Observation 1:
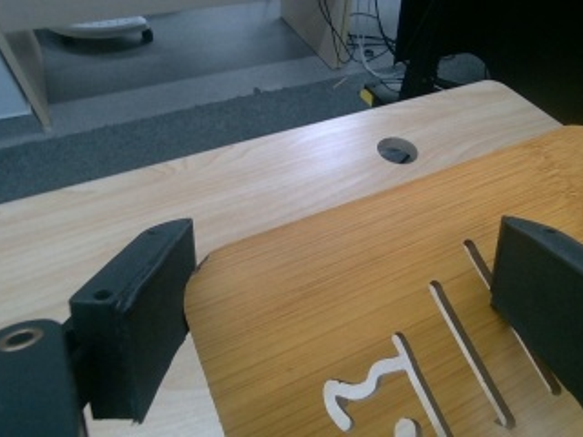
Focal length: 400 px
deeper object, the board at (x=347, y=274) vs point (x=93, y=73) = Point (x=93, y=73)
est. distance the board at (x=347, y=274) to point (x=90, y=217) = 366 millimeters
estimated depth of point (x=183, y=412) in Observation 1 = 279 millimeters
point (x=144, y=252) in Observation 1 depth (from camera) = 77 millimeters
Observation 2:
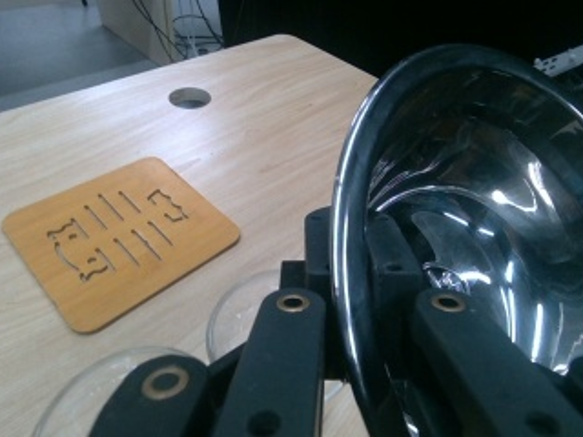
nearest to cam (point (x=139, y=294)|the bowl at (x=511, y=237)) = The bowl at (x=511, y=237)
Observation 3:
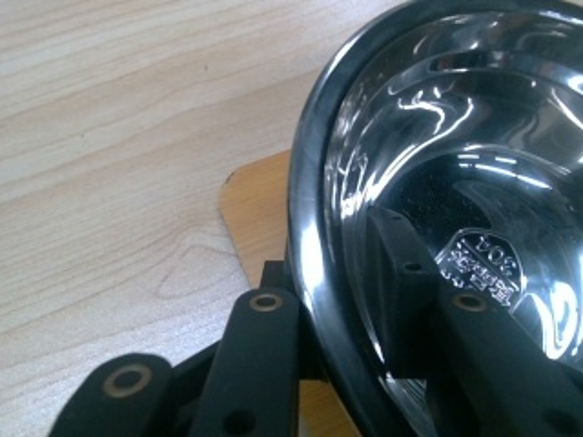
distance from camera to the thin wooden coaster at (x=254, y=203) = 138 millimeters
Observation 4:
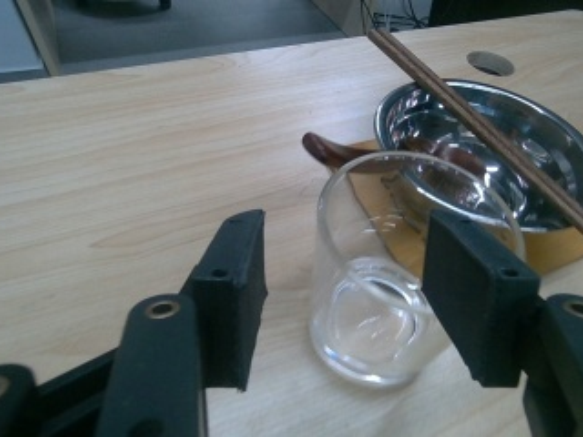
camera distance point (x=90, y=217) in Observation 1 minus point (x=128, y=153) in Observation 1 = -929 millimeters
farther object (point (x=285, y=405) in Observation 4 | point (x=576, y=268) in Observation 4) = Point (x=576, y=268) in Observation 4
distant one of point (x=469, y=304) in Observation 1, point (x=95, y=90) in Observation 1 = Point (x=95, y=90) in Observation 1
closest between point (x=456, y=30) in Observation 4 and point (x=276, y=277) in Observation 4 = Point (x=276, y=277) in Observation 4
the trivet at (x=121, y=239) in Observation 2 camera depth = 320 millimeters
